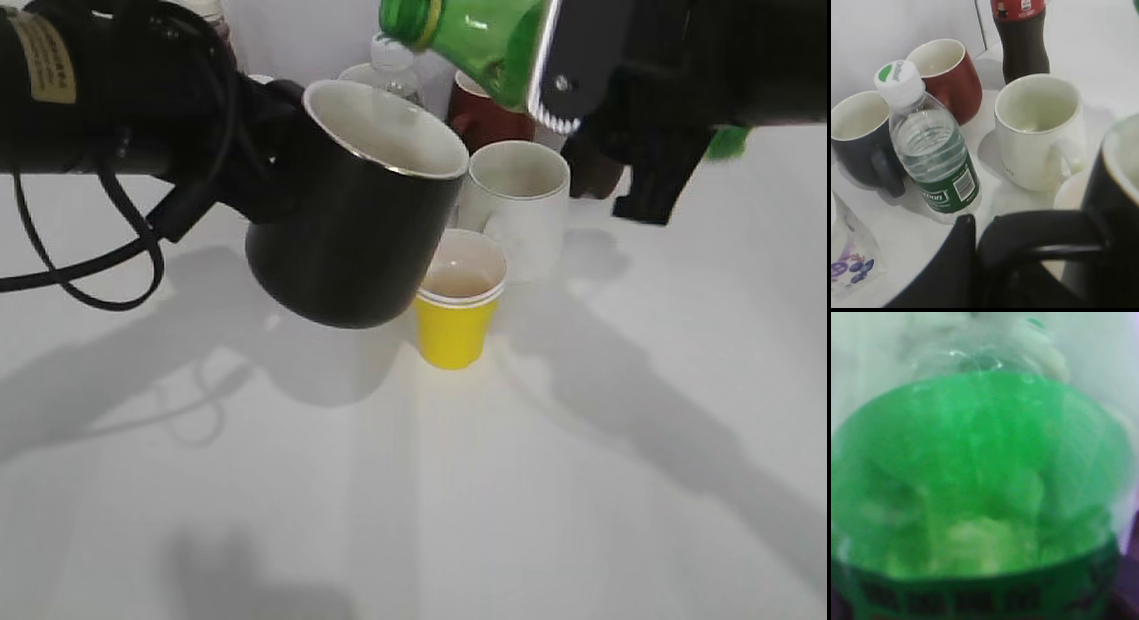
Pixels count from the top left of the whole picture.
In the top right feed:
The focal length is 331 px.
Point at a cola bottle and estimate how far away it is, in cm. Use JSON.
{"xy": [1023, 37], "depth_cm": 38.6}
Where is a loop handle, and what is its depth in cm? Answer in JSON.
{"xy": [1043, 233], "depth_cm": 8.0}
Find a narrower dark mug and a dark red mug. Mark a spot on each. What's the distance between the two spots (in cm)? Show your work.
Narrower dark mug: pixel (861, 138), depth ≈ 33.5 cm
Dark red mug: pixel (949, 77), depth ≈ 39.3 cm
Offset in the image plane ≈ 11.2 cm
Depth offset = 39.3 − 33.5 = 5.8 cm
Distance = √(offset in the image plane² + depth offset²) = √(11.2² + 5.8²) = 12.6 cm
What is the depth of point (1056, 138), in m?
0.29
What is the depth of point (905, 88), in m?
0.23
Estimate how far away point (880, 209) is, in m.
0.38
